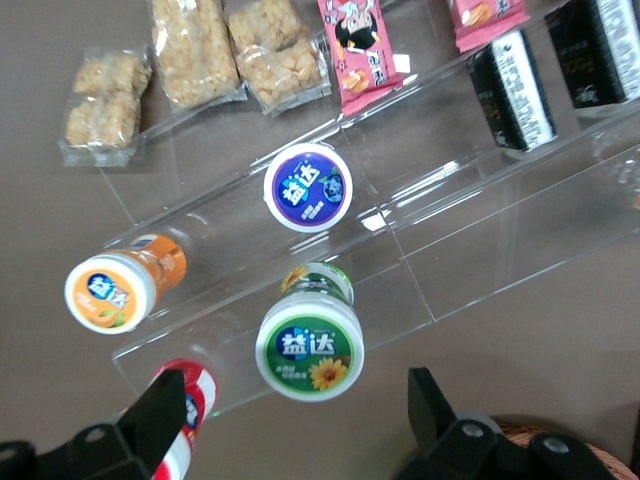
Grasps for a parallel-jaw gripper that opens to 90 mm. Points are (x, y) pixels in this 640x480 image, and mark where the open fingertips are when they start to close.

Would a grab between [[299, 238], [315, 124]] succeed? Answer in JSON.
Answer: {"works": true}

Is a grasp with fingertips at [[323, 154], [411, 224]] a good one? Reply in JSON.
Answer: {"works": false, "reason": "finger_hits_object"}

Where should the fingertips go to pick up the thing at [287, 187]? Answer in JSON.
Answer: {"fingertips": [[265, 149], [355, 218]]}

